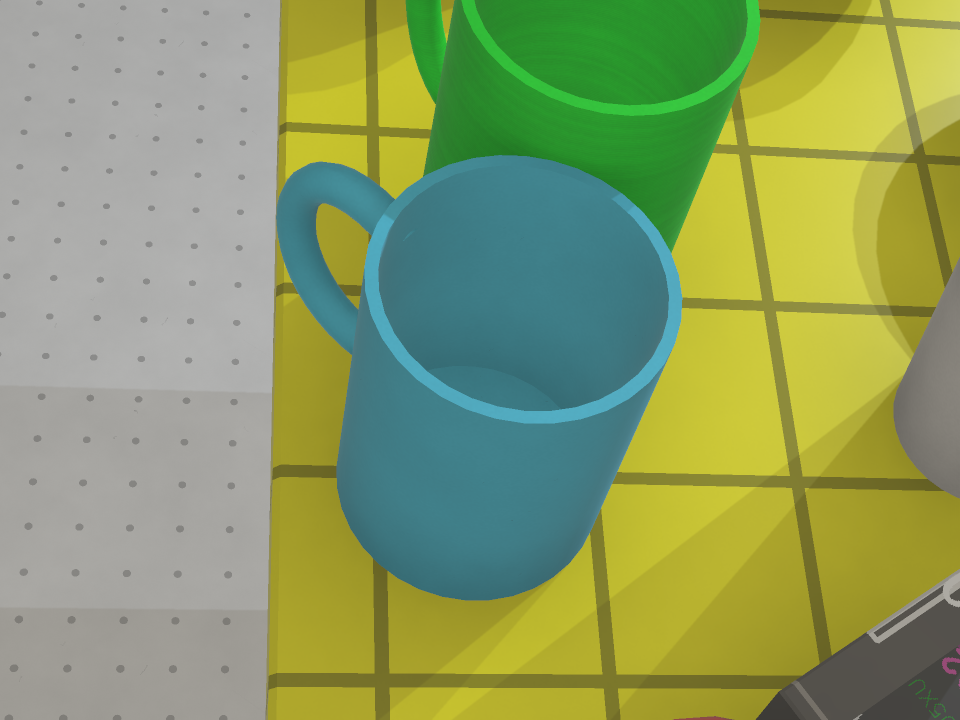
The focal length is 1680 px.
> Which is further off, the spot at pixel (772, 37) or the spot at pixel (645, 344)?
spot at pixel (772, 37)
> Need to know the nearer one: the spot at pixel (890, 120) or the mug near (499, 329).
mug near (499, 329)
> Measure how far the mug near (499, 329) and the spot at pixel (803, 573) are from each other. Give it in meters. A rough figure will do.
0.10
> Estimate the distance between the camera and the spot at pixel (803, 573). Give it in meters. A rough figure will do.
0.44
